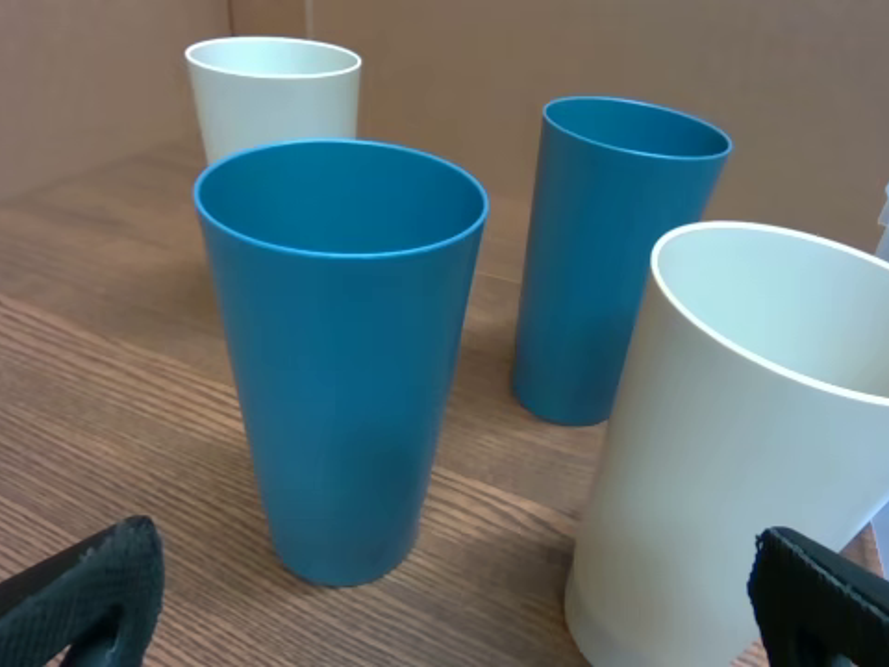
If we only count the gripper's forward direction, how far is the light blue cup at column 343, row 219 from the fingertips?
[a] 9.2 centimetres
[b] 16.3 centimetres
[b] 16.3 centimetres
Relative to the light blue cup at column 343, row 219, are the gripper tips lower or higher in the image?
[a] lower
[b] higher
[a] lower
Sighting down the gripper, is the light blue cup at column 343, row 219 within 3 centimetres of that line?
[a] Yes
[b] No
[b] No
